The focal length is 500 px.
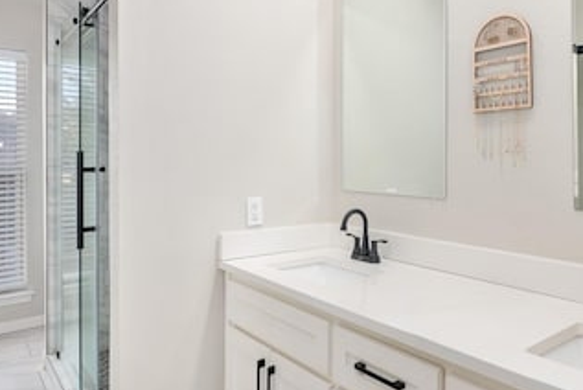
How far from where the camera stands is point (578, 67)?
4.28ft

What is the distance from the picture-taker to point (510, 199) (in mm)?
1523

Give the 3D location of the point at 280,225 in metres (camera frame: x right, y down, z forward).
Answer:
(-0.03, 0.12, 2.18)

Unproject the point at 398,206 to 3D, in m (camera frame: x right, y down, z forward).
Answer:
(0.44, 0.04, 1.97)

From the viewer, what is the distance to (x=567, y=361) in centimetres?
115

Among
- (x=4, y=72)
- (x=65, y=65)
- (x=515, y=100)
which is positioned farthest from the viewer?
(x=4, y=72)

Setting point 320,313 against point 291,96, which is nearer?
point 320,313

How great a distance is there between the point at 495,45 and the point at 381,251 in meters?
0.93

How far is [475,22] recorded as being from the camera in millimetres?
1596

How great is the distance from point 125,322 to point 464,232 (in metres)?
1.22

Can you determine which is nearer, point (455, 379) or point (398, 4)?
point (455, 379)

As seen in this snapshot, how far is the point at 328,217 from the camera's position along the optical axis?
2.33 meters

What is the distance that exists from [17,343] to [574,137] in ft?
13.1

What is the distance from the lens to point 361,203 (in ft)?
7.11

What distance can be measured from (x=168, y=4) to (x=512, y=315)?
156cm

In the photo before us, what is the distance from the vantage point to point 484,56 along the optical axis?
61.5 inches

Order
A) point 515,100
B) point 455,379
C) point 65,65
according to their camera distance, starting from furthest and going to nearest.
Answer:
point 65,65 → point 515,100 → point 455,379

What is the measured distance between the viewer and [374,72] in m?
2.06

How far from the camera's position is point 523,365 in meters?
0.93

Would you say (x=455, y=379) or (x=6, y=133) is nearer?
(x=455, y=379)

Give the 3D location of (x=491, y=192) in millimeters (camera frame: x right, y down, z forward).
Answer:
(673, -9, 1582)

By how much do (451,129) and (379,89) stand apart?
43 centimetres

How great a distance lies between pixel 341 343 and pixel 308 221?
36.1 inches
